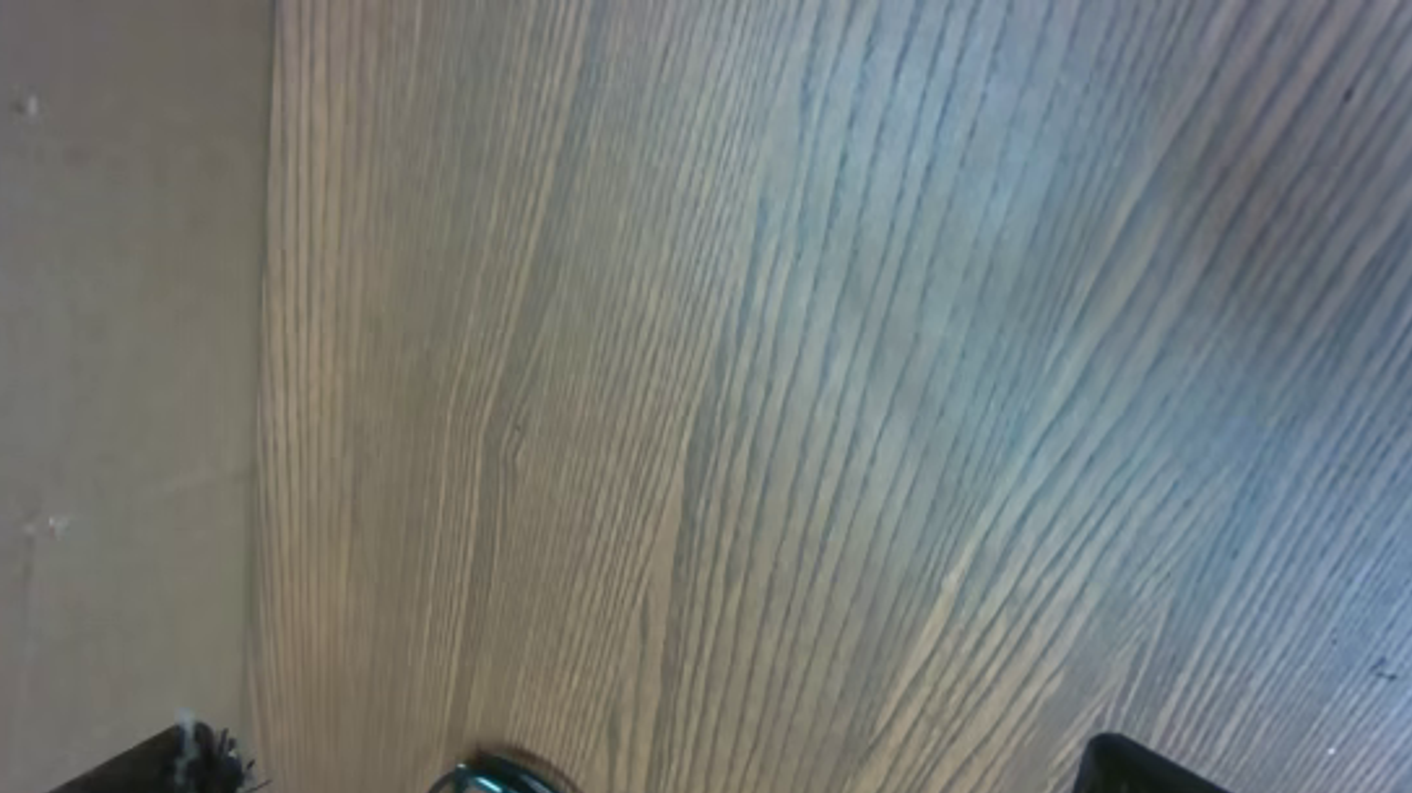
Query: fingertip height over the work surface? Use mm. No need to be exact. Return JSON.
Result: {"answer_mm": 253}
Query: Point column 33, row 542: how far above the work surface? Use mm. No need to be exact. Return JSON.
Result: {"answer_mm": 113}
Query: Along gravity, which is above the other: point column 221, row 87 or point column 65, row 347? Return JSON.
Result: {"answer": "point column 65, row 347"}
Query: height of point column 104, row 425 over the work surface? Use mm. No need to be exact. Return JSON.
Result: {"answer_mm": 79}
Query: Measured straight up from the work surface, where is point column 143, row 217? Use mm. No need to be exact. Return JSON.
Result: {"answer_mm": 59}
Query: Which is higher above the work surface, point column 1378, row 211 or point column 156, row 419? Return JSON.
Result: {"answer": "point column 156, row 419"}
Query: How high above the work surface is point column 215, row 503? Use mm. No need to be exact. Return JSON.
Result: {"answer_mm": 22}
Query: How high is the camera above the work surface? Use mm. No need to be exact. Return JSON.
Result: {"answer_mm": 325}
